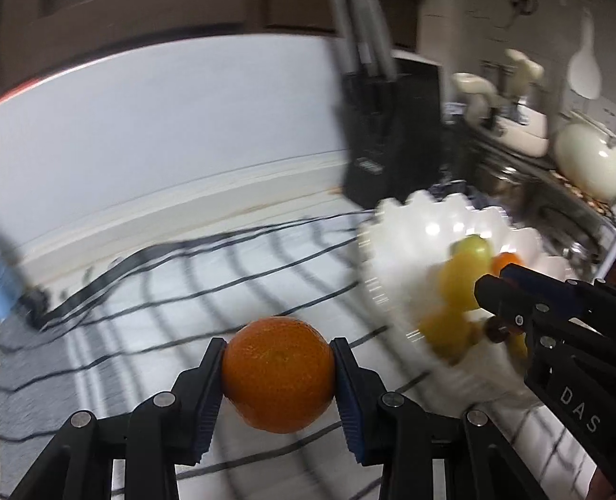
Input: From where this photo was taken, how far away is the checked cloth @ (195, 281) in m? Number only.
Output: 0.300
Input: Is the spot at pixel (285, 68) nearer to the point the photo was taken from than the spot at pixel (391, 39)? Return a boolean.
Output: True
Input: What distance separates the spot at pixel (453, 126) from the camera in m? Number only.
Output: 0.469
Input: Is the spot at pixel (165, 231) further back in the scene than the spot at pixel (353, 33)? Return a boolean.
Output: True
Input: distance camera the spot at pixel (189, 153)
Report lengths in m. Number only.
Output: 0.337
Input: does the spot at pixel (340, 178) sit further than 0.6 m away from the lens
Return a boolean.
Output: False
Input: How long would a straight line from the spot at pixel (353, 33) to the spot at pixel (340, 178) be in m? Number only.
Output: 0.244
